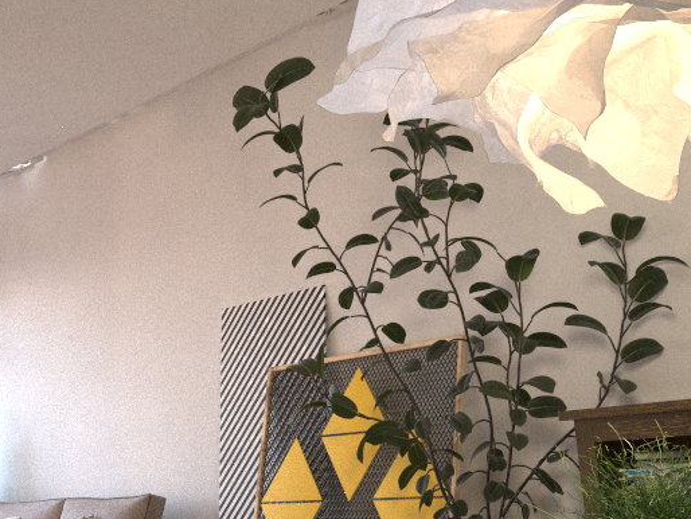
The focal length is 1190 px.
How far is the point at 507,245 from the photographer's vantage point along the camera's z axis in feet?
19.1

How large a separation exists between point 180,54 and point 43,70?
828 mm

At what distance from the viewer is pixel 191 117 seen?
25.5 feet

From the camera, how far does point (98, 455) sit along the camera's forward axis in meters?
8.38

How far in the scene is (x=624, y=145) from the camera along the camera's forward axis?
7.10 ft

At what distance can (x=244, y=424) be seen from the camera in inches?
279

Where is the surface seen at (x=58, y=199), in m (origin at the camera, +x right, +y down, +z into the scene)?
(-2.21, -0.46, 9.00)

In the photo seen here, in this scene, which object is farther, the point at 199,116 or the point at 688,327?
the point at 199,116

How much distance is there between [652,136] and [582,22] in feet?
0.78

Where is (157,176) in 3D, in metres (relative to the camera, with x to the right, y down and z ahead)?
(-1.28, -0.56, 8.03)

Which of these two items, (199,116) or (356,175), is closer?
(356,175)

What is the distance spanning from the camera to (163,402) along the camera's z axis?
25.7 feet

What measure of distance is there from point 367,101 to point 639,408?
2.70m

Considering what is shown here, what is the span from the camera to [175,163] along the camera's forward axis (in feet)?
25.9

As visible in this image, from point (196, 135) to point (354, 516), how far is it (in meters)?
2.85

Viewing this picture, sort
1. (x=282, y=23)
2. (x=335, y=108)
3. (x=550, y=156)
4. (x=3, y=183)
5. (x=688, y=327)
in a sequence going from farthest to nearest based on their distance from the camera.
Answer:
(x=3, y=183)
(x=282, y=23)
(x=550, y=156)
(x=688, y=327)
(x=335, y=108)

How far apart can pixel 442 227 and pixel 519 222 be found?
0.49 m

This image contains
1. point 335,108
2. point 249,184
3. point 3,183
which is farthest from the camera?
point 3,183

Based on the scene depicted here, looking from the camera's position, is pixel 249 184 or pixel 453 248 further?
pixel 249 184

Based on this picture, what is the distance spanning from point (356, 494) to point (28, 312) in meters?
3.87

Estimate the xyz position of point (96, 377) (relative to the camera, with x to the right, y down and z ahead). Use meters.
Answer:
(-1.80, 0.85, 8.46)

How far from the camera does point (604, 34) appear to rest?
2038mm

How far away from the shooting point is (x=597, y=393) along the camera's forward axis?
5.40 m
